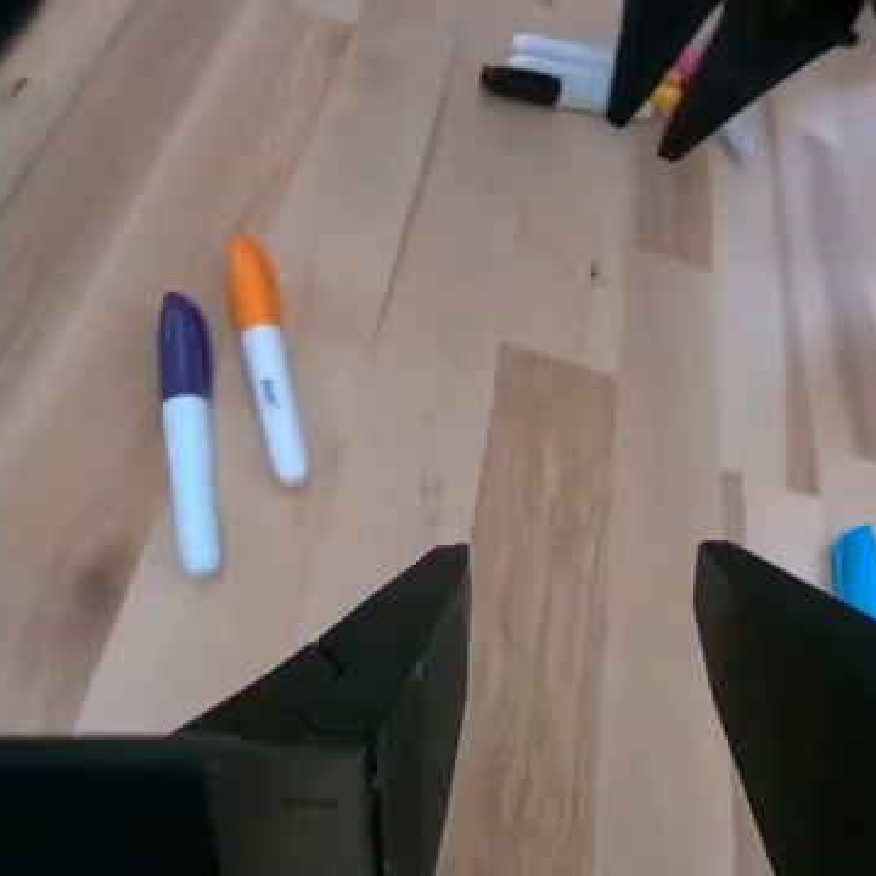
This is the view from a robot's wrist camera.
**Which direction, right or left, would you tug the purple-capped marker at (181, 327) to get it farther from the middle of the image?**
left

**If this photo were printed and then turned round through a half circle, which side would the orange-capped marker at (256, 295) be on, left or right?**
right

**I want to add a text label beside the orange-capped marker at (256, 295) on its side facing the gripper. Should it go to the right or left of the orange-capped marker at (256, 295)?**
right

